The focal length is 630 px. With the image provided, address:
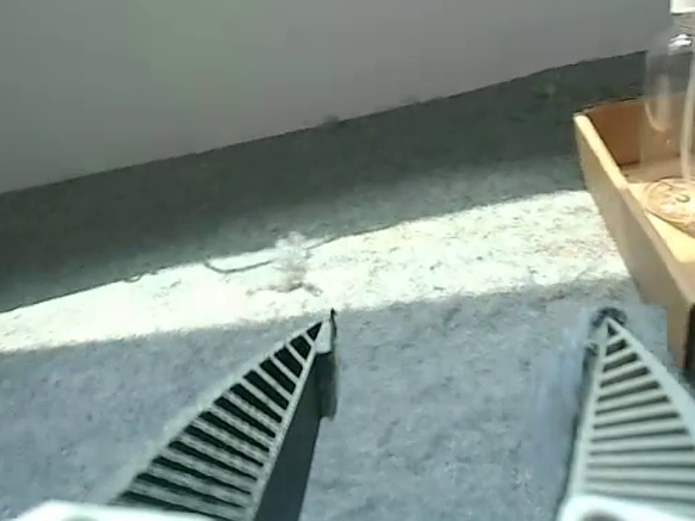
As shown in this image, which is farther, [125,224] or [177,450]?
[125,224]

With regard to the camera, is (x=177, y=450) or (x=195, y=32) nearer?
(x=177, y=450)

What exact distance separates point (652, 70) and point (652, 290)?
0.10m

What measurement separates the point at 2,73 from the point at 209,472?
1.502 feet

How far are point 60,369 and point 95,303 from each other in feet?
0.16

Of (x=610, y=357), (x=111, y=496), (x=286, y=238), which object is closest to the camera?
(x=111, y=496)

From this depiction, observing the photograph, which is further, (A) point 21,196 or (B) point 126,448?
(A) point 21,196

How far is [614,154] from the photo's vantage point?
1.188 feet

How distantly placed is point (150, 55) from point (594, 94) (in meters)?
0.31

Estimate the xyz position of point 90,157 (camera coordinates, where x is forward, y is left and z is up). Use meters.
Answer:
(0.503, 0.204, 0.082)

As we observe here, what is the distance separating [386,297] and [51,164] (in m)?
0.32

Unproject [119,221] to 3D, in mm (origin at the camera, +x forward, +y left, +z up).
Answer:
(449, 161, 27)

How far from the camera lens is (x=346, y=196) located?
0.41 metres

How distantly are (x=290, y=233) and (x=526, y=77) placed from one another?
0.22 m

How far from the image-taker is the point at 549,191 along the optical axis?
1.211 ft

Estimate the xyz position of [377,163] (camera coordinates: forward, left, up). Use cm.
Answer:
(43.2, -2.1, 6.7)

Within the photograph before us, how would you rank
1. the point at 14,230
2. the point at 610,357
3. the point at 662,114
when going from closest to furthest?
the point at 610,357 → the point at 662,114 → the point at 14,230

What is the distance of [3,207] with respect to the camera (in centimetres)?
50.3

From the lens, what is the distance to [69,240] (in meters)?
0.45

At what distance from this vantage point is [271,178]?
0.45 metres

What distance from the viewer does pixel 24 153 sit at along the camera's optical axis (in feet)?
1.64

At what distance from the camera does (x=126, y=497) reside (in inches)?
3.44

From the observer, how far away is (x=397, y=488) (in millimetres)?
256
